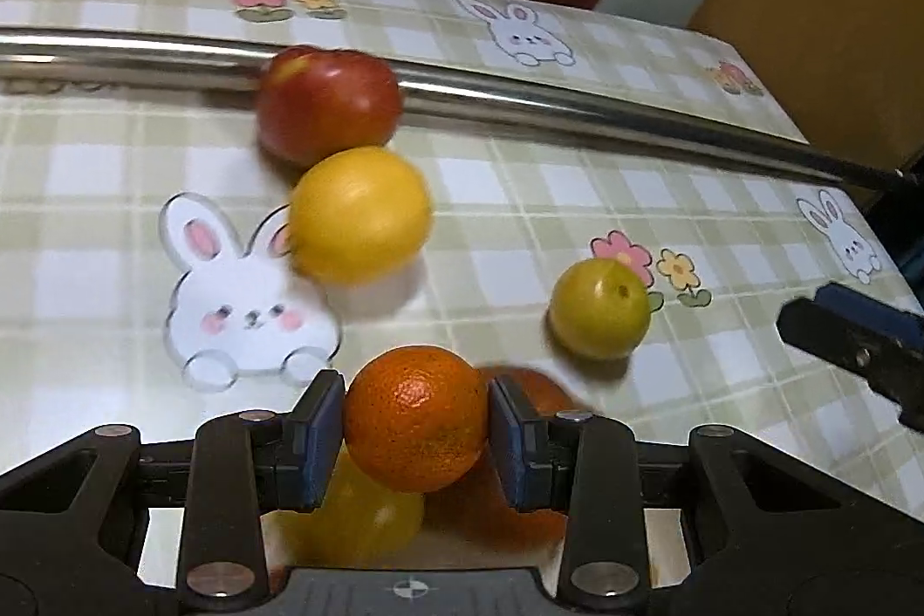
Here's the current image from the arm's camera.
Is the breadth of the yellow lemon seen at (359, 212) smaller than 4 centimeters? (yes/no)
No
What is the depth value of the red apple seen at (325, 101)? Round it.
28 centimeters
